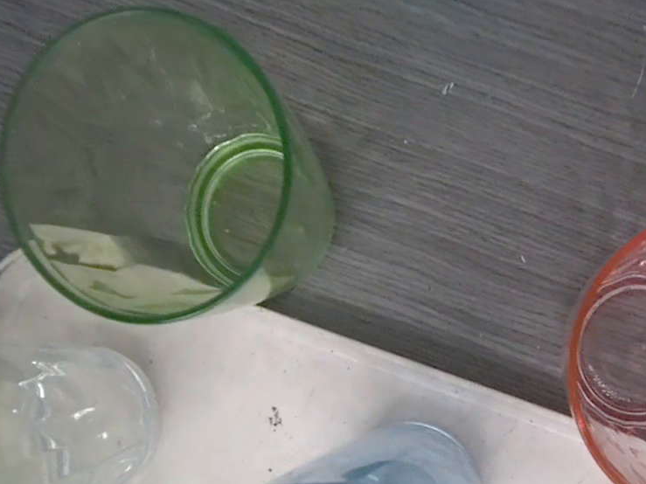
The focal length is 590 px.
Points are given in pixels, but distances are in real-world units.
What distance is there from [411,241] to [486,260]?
3.3 cm

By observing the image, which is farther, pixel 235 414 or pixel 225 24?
pixel 225 24

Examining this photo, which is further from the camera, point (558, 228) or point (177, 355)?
point (177, 355)

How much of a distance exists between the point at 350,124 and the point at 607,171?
0.111 meters

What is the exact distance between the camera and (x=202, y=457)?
0.264m

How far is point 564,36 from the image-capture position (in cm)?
24.5

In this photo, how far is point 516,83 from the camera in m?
0.249

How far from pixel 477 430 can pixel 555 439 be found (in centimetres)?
3.3

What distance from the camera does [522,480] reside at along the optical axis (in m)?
0.226

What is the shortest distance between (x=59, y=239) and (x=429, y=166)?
0.134 meters

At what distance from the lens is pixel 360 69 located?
270mm

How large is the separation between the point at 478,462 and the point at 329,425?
64mm

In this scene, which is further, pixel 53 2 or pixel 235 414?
pixel 53 2

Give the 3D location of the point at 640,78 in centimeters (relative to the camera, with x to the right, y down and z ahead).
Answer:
(13.3, -6.7, 23.4)

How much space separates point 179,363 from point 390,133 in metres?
0.126

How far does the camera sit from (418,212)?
0.838 feet

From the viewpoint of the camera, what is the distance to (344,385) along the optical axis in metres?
0.247

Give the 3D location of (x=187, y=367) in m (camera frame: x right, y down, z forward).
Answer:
(-0.053, 0.050, 0.268)

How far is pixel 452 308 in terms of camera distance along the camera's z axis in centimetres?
24.7

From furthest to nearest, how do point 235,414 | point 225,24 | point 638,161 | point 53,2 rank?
point 53,2 → point 225,24 → point 235,414 → point 638,161

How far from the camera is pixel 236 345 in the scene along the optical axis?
0.261 m

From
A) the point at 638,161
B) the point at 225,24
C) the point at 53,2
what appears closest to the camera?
the point at 638,161

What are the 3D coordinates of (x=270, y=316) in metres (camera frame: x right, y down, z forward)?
(-0.019, 0.029, 0.255)
